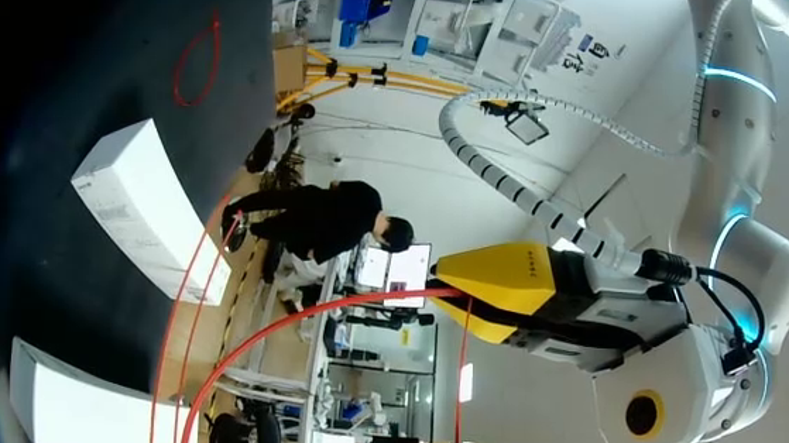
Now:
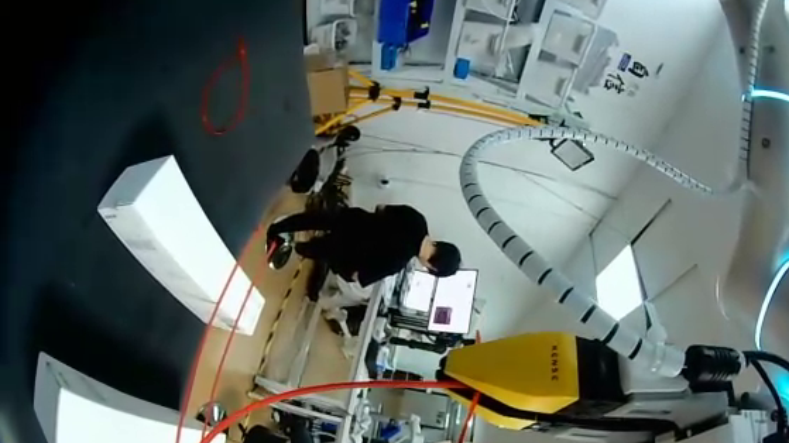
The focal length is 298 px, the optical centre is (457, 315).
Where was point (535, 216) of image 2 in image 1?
[488, 190]
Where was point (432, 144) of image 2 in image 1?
[386, 120]
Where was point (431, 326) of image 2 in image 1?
[386, 302]
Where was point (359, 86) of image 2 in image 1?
[316, 64]
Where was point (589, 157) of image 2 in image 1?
[544, 132]
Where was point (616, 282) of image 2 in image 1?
hidden
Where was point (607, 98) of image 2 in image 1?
[565, 76]
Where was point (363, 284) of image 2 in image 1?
[318, 261]
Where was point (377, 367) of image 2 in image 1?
[335, 345]
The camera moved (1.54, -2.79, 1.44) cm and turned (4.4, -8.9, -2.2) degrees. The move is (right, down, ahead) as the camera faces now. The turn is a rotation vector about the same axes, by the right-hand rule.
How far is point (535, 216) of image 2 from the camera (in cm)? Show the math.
Match in image 1: (488, 190)
Lens distortion: too large to triangulate
Estimated depth ≈ 290.8 cm
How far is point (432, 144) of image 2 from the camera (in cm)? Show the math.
Match in image 1: (386, 120)
Lens distortion: too large to triangulate
Estimated depth ≈ 219.9 cm
